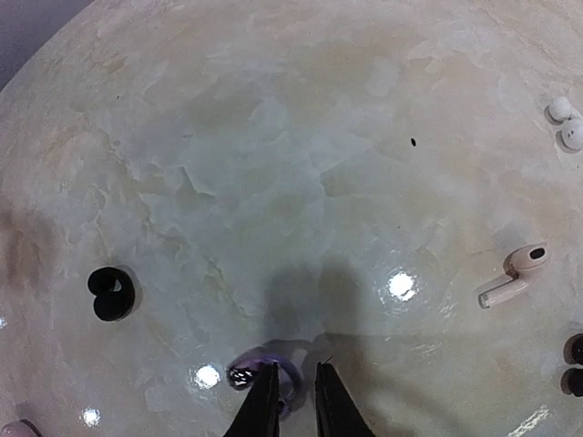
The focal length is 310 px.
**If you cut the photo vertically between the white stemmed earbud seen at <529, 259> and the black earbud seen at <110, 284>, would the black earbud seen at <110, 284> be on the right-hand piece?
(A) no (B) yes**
A

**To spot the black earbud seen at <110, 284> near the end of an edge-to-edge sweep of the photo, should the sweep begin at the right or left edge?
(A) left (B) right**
B

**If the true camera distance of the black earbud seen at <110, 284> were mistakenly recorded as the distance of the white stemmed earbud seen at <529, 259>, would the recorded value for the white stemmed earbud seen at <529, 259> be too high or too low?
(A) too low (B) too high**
B

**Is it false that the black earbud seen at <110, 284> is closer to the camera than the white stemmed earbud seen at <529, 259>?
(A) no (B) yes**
B

